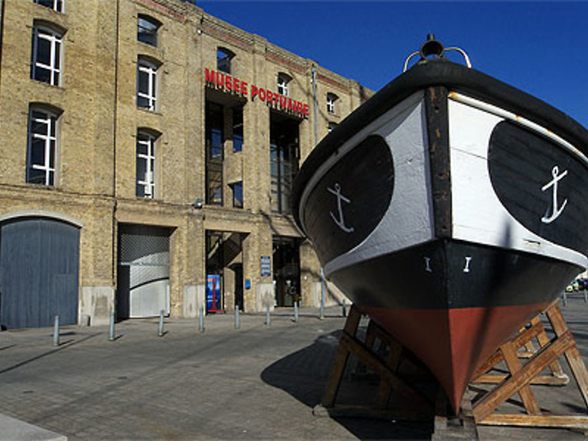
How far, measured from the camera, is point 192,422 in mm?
5067

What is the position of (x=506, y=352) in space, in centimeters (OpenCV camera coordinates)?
(234, 145, 514)

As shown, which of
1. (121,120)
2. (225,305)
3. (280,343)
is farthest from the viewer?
(225,305)

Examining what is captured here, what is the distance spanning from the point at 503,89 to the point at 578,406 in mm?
4057

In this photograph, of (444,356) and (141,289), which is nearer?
(444,356)

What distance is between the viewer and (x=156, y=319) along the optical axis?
20.6 metres

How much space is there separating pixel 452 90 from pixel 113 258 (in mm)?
17290

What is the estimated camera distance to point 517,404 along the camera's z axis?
5.62m

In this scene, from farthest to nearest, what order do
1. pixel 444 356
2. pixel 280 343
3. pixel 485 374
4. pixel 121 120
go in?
pixel 121 120 > pixel 280 343 > pixel 485 374 > pixel 444 356

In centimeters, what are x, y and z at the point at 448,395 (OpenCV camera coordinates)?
(130, 147, 394)

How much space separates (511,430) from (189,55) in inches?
843

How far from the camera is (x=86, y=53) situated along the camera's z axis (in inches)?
738

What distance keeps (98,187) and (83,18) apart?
22.6 feet

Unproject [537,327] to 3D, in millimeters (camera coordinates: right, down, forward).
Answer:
(3155, 1389, 6062)

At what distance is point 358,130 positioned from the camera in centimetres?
410

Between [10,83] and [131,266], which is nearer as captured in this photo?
[10,83]

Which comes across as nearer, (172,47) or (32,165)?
(32,165)

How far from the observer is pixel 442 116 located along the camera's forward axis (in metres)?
3.52

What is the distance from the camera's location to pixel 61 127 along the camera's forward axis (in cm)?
1783

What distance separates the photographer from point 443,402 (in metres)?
4.28

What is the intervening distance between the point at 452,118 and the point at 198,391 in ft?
16.5

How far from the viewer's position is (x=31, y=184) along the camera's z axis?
16.6m

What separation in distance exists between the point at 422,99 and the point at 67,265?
1709 centimetres
